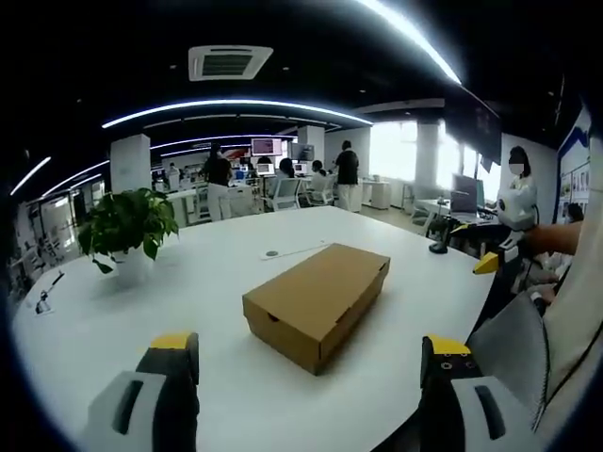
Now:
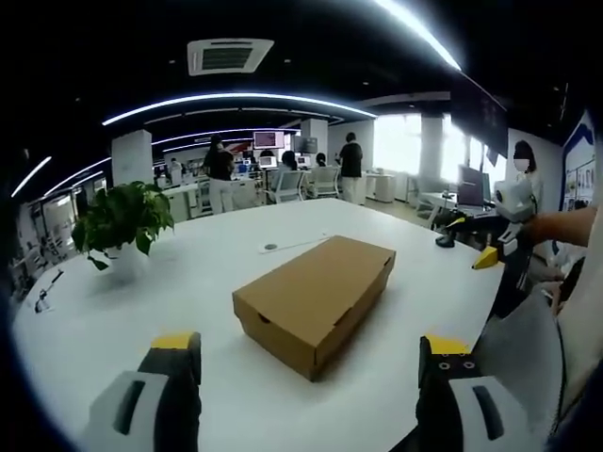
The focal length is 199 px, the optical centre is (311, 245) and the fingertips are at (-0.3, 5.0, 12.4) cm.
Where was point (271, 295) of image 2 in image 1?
[278, 297]
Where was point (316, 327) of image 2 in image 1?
[319, 324]
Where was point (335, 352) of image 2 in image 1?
[336, 349]
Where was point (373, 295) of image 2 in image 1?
[369, 297]
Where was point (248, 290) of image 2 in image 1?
[256, 293]
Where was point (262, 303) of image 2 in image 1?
[271, 304]
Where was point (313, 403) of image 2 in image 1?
[316, 396]
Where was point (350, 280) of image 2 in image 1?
[348, 283]
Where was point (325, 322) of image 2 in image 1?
[328, 320]
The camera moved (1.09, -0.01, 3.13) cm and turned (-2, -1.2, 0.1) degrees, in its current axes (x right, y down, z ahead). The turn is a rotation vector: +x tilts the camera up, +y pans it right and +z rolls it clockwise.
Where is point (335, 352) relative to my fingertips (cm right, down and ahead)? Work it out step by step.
Match in image 1: (336, 349)
Lens distortion: noticeable, but triangulation still works here
Corrected for the turn = (336, 349) rotated by (2, 1.2, -0.1) degrees = (340, 341)
Parallax in y = 341 - 352 = -11 px
Pixels from centre = 341 - 245 = 96 px
Depth = (focal length × move down - pixels from centre × move ahead) / parallax = (199 × (-0.01) - 96 × 3.13) / (-11) = (-1.99 - 300.48) / (-11) = -302.47 / (-11) = 27.5 cm
Right of the camera ≈ 3.8 cm
Down from the camera ≈ 16.5 cm
From the fingertips = (right, down, depth) - fingertips = (3.8, 16.5, 27.5) - (-0.3, 5.0, 12.4) = (4.1, 11.5, 15.1) cm
Between the fingers? no
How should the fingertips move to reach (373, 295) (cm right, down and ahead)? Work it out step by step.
Match in image 1: (369, 297)
Lens distortion: small
Corrected for the turn = (369, 297) rotated by (2, 1.2, -0.1) degrees = (373, 290)
Parallax in y = 290 - 295 = -5 px, too small to triangulate
Estimated depth ≈ 34.4 cm
Right of the camera ≈ 11.3 cm
Down from the camera ≈ 9.0 cm
From the fingertips = (right, down, depth) - fingertips = (11.3, 9.0, 34.4) - (-0.3, 5.0, 12.4) = (11.6, 4.0, 22.0) cm
Between the fingers? no
